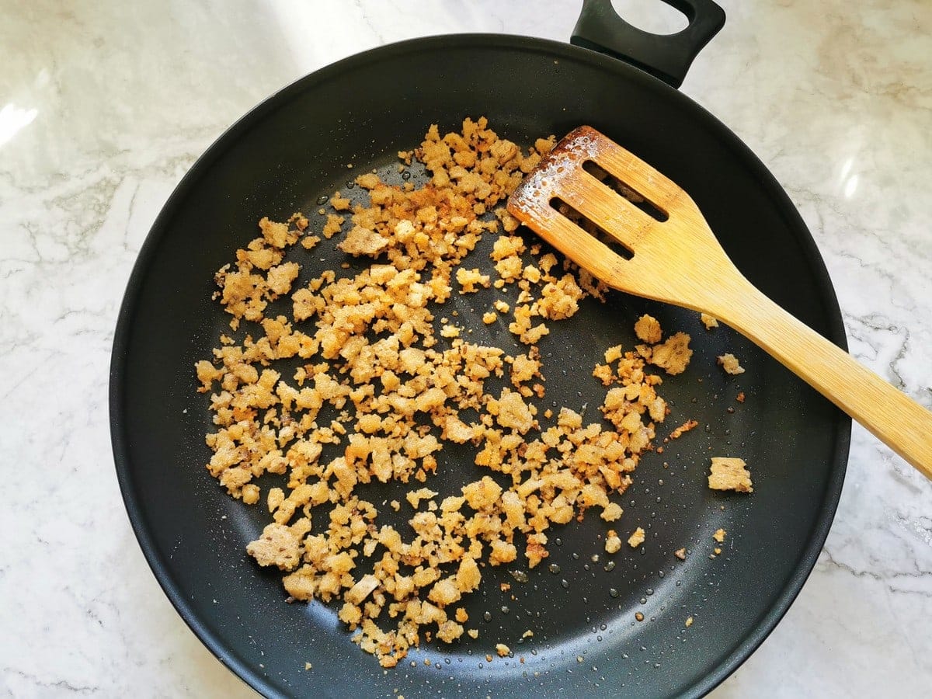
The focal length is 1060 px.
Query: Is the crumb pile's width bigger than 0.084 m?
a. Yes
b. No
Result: a
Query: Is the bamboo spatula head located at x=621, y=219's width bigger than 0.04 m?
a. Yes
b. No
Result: a
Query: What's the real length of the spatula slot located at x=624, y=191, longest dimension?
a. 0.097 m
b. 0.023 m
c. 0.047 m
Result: c
